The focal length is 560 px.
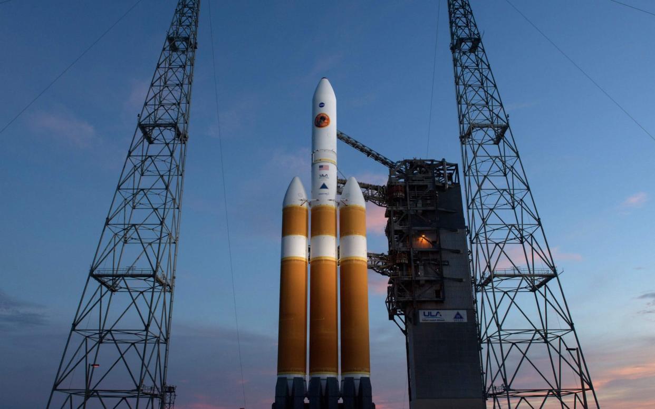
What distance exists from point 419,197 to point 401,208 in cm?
240

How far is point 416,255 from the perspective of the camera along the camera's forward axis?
54500 mm

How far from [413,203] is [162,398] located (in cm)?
2998

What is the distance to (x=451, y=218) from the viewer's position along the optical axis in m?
56.2

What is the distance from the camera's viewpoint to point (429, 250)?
178 feet

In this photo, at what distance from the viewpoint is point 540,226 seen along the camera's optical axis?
4791 centimetres

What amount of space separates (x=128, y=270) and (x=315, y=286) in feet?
48.2

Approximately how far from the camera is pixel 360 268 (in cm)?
4466

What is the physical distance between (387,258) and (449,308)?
24.7ft

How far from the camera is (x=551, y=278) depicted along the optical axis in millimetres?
46094

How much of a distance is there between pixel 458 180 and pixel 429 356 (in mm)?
19209

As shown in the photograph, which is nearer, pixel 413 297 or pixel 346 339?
pixel 346 339

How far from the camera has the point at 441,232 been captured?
182 feet

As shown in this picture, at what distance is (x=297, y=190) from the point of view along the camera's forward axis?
156ft

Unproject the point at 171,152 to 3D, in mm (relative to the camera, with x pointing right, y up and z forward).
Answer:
(-13800, 4647, 49469)

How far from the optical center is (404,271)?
54.0 m

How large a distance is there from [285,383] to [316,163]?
60.7 ft

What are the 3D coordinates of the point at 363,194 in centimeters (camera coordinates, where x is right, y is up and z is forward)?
(375, 101, 5797)

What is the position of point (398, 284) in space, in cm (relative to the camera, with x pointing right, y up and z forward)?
(679, -765, 5347)

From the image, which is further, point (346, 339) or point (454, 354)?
point (454, 354)
